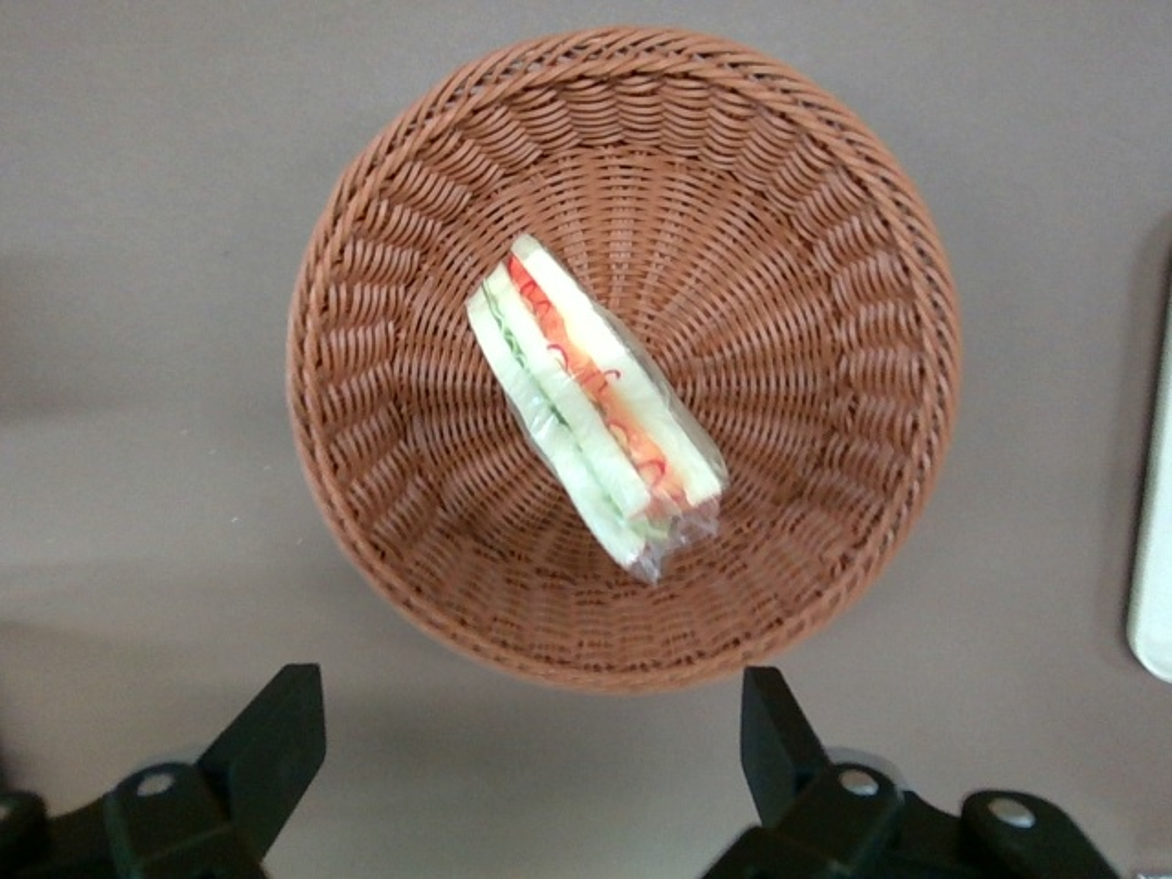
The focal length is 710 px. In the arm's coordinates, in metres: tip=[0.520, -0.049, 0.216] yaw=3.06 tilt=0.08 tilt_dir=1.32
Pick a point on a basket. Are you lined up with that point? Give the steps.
Basket: at (808, 330)
Going straight down, the gripper lands at: (570, 450)
Gap right in the picture ≈ 0.115 m
Gap up in the picture ≈ 0.063 m
Picture right, in the arm's axes = (cos(yaw), sin(yaw)) = (cos(3.06), sin(3.06)) = (-0.997, 0.082)
Picture up, in the arm's axes = (-sin(yaw), cos(yaw)) = (-0.082, -0.997)
Move = gap right × picture right + gap up × picture up = 0.115 × (-0.997, 0.082) + 0.063 × (-0.082, -0.997) = (-0.120, -0.053) m
Target = tip + move = (0.520, -0.049) + (-0.120, -0.053) = (0.400, -0.102) m
Distance to move = √((-0.120)² + (-0.053)²) = 0.131 m
Lined up (within 0.02 m)? 0.131 ≥ 0.02, so no
